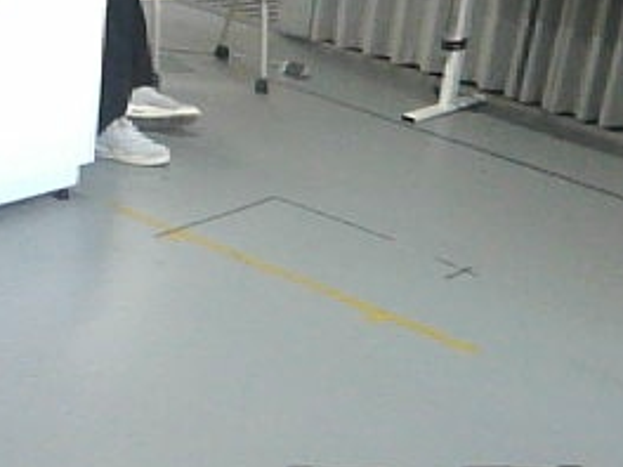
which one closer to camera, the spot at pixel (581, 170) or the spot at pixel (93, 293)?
spot at pixel (93, 293)
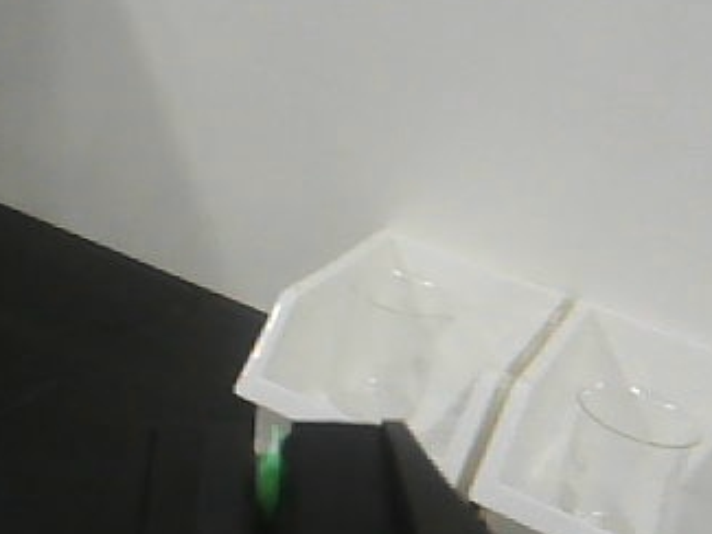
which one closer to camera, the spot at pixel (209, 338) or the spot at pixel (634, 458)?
spot at pixel (634, 458)
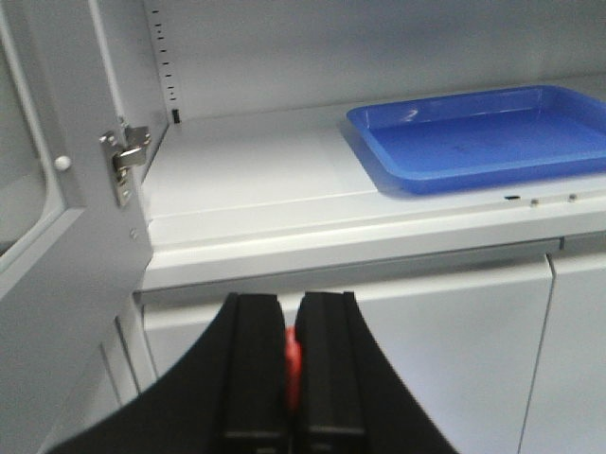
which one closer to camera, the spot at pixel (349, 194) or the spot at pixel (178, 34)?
spot at pixel (349, 194)
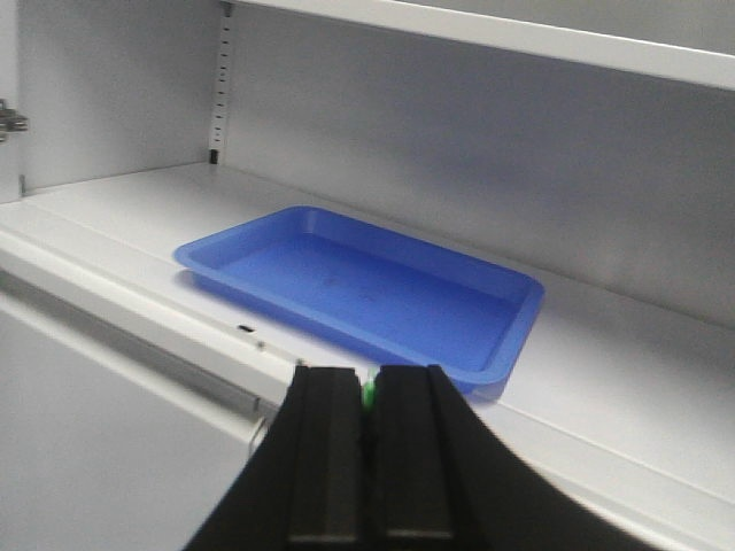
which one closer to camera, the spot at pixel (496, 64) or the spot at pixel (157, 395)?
spot at pixel (157, 395)
